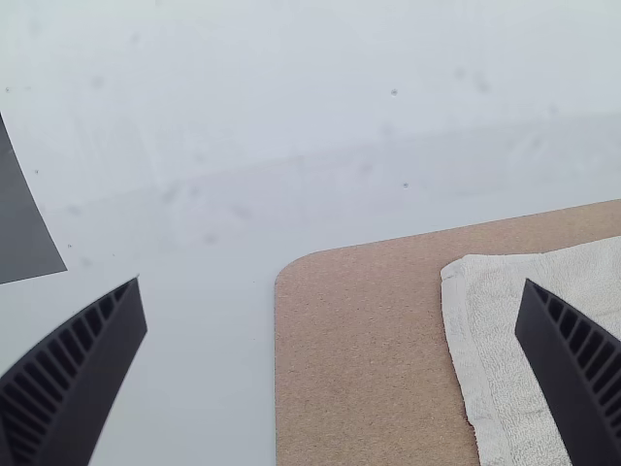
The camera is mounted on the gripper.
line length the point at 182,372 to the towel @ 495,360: 8.6 inches
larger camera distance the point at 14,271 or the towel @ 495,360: the point at 14,271
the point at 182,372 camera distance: 14.5 inches
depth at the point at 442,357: 13.4 inches
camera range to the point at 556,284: 14.7 inches
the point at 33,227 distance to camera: 31.4 inches
